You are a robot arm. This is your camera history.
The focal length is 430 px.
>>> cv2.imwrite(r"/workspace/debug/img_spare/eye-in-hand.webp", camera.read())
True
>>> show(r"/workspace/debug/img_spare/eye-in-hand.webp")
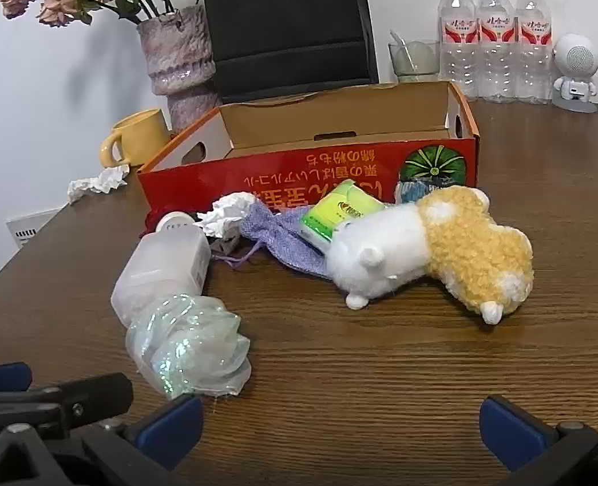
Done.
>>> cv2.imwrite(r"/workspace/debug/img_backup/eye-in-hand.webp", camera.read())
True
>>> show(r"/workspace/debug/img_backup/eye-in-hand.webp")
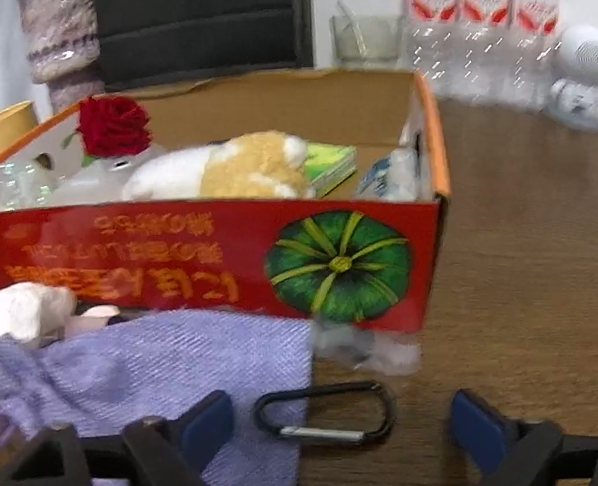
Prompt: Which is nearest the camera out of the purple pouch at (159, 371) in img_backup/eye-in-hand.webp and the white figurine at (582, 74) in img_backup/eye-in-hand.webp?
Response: the purple pouch

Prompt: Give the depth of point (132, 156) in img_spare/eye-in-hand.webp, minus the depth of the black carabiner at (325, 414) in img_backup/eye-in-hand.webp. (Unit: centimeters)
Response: 52.2 centimeters

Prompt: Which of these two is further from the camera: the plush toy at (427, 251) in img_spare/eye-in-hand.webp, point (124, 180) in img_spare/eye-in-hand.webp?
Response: point (124, 180) in img_spare/eye-in-hand.webp

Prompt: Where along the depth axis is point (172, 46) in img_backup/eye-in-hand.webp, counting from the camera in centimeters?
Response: roughly 44.0 centimeters

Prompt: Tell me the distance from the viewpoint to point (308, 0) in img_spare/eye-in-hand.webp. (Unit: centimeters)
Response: roughly 56.7 centimeters

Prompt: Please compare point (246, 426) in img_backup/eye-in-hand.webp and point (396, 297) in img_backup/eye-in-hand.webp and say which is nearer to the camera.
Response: point (246, 426) in img_backup/eye-in-hand.webp

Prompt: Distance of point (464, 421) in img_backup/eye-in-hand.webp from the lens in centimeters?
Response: roughly 11.3 centimeters

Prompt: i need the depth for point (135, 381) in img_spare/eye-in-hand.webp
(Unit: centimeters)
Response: roughly 26.9 centimeters

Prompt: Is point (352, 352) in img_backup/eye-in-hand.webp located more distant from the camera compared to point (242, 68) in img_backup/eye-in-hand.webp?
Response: no

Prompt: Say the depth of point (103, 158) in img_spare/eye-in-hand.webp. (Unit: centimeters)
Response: roughly 63.5 centimeters

